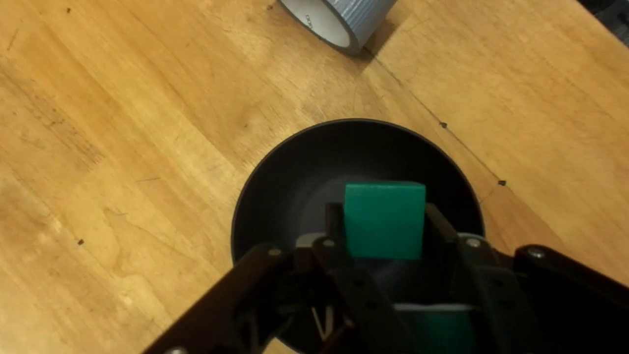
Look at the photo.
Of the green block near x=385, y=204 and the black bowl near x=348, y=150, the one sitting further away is the black bowl.
